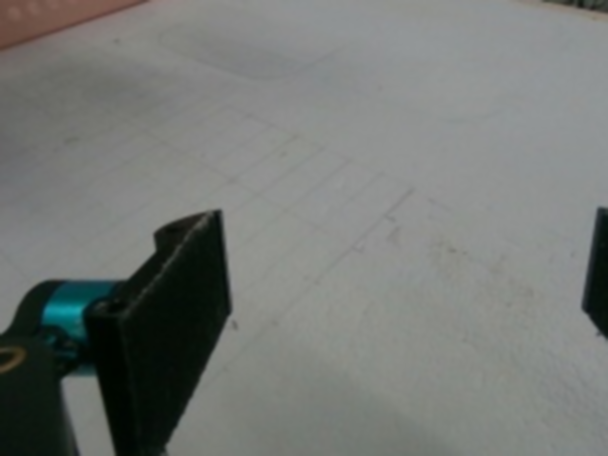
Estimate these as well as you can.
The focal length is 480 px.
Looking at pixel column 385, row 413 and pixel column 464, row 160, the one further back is pixel column 464, row 160.
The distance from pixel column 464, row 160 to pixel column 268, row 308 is 12.7 centimetres.
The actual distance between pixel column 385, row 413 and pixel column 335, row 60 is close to 25.6 centimetres.
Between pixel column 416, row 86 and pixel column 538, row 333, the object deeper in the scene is pixel column 416, row 86.
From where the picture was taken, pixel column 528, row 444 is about 13.8 centimetres away.
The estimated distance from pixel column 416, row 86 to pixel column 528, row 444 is 22.5 centimetres.
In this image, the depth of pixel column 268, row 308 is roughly 18.7 centimetres.
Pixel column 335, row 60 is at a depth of 33.5 centimetres.
